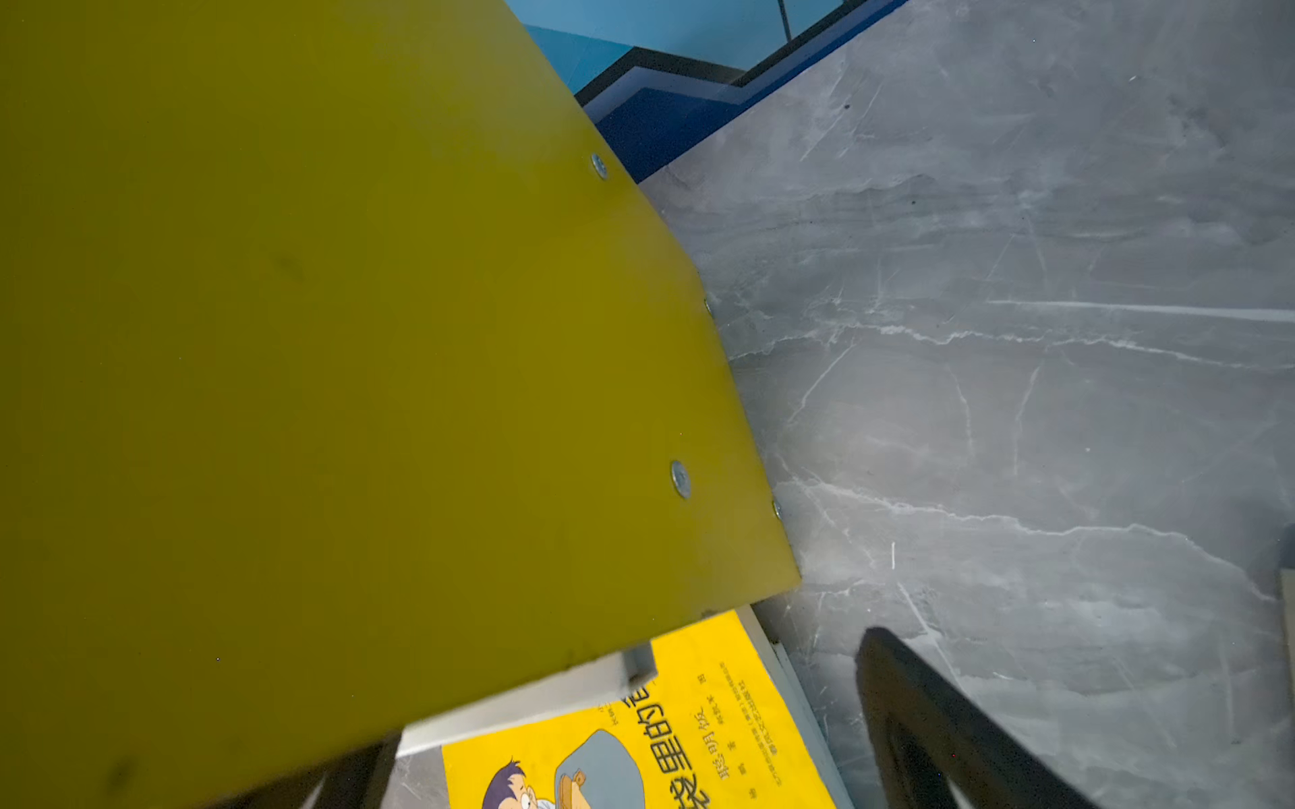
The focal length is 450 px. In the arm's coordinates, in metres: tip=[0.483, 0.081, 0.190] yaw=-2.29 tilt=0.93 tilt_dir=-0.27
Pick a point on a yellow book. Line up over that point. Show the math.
Yellow book: pixel (666, 735)
Where the gripper would land: (796, 597)
Error right in the image ~ -0.058 m
Error up in the image ~ -0.055 m
Image right, in the arm's axes = (cos(yaw), sin(yaw)) = (cos(-2.29), sin(-2.29)) = (-0.659, -0.752)
Image up, in the arm's axes = (-sin(yaw), cos(yaw)) = (0.752, -0.659)
Move = error right * image right + error up * image up = -0.058 * (-0.659, -0.752) + (-0.055) * (0.752, -0.659) = (-0.003, 0.080) m
Goal = tip + move = (0.483, 0.081) + (-0.003, 0.080) = (0.480, 0.161) m
Distance to move = sqrt((-0.003)**2 + 0.080**2) = 0.080 m
Lined up already (within 0.02 m)? 0.080 >= 0.02, so no
